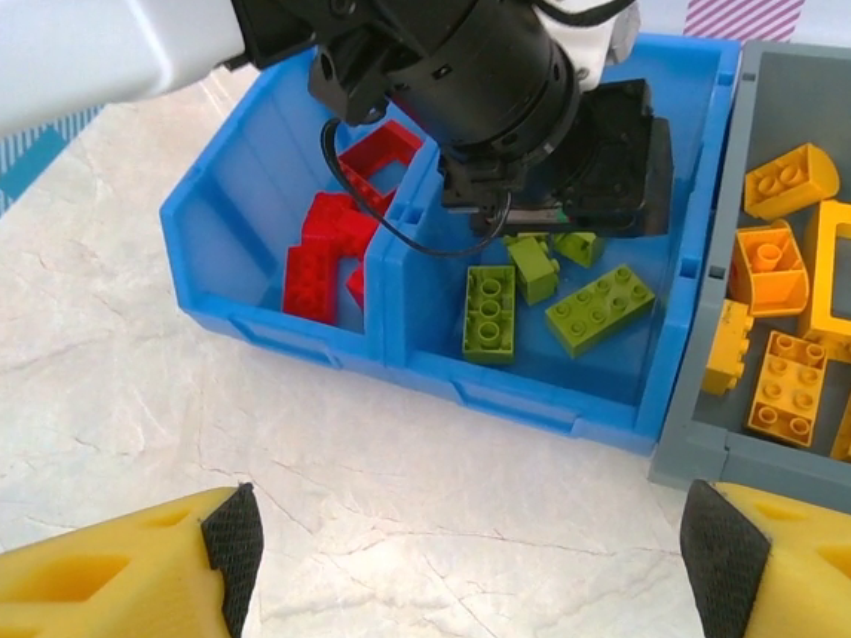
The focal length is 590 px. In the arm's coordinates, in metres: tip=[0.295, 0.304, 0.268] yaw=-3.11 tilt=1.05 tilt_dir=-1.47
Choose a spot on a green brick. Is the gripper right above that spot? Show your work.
Green brick: pixel (602, 309)
Where the gripper would land: (535, 632)
Gap right in the picture: about 0.057 m
Gap up in the picture: about 0.174 m
Picture right, in the arm's axes = (cos(yaw), sin(yaw)) = (cos(-3.11), sin(-3.11)) = (-1.000, -0.032)
Picture up, in the arm's axes = (-sin(yaw), cos(yaw)) = (0.032, -1.000)
Move = gap right * picture right + gap up * picture up = 0.057 * (-1.000, -0.032) + 0.174 * (0.032, -1.000) = (-0.051, -0.176) m
Target = tip + move = (0.295, 0.304) + (-0.051, -0.176) = (0.244, 0.128) m
Distance to move = sqrt((-0.051)^2 + (-0.176)^2) = 0.183 m
Lined up (within 0.02 m)? 0.183 >= 0.02, so no
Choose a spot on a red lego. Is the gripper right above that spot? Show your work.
Red lego: pixel (311, 285)
Where the gripper would land: (535, 632)
Gap right in the picture: about -0.140 m
Gap up in the picture: about 0.214 m
Picture right, in the arm's axes = (cos(yaw), sin(yaw)) = (cos(-3.11), sin(-3.11)) = (-1.000, -0.032)
Picture up, in the arm's axes = (-sin(yaw), cos(yaw)) = (0.032, -1.000)
Move = gap right * picture right + gap up * picture up = -0.140 * (-1.000, -0.032) + 0.214 * (0.032, -1.000) = (0.147, -0.210) m
Target = tip + move = (0.295, 0.304) + (0.147, -0.210) = (0.442, 0.094) m
Distance to move = sqrt(0.147^2 + (-0.210)^2) = 0.256 m
Lined up (within 0.02 m)? 0.256 >= 0.02, so no
